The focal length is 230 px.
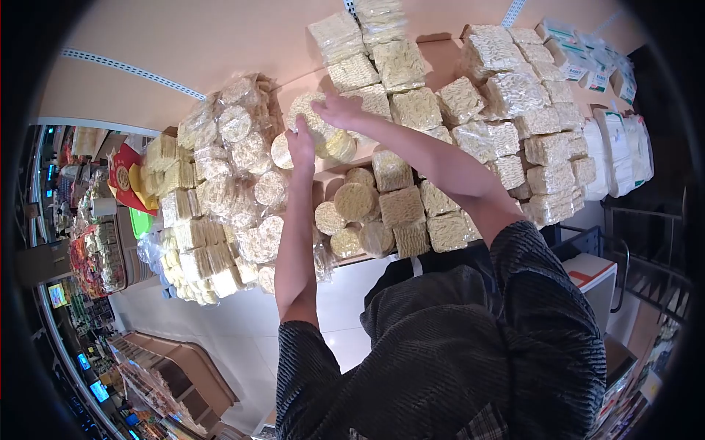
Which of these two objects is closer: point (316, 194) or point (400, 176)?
point (400, 176)

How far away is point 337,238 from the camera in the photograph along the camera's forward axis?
34.13 inches

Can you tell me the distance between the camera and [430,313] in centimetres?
40.5

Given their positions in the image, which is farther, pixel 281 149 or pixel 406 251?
pixel 406 251

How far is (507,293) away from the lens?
0.218 m

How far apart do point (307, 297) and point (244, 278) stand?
58.4cm

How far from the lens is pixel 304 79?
2.294 ft

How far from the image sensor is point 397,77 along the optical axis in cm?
44.9

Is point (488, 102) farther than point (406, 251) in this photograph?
No

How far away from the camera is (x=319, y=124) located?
47.2cm

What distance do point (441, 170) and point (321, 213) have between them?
531 millimetres

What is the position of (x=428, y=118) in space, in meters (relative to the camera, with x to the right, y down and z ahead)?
(0.191, -0.287, 0.521)

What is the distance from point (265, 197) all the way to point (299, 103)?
327mm

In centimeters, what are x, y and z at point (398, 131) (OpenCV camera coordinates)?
(7.0, -16.0, 34.8)

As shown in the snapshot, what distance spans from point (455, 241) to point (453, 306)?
1.014 feet

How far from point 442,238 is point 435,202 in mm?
113

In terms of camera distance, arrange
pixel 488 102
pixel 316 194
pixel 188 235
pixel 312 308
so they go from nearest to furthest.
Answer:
1. pixel 312 308
2. pixel 488 102
3. pixel 188 235
4. pixel 316 194

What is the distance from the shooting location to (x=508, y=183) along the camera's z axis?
24.34 inches

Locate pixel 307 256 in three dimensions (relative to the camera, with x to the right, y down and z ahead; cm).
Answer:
(-9.3, 5.6, 42.1)

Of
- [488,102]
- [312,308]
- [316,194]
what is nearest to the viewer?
[312,308]

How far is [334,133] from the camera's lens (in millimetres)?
527

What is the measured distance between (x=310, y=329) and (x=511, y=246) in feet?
1.036

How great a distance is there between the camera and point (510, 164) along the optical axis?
609 mm
